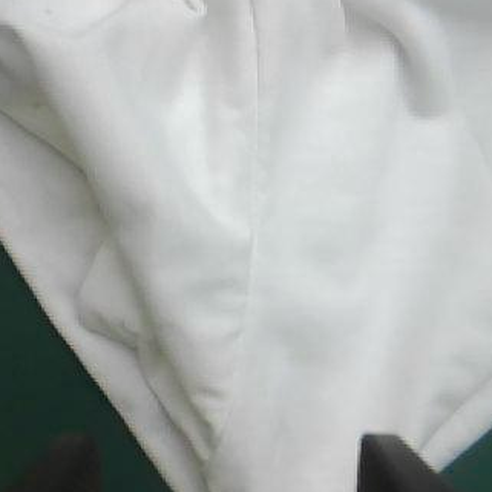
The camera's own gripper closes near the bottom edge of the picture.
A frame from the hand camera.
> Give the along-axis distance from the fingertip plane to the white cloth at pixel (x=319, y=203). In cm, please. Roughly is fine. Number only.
14
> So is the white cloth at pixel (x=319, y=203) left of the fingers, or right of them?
right
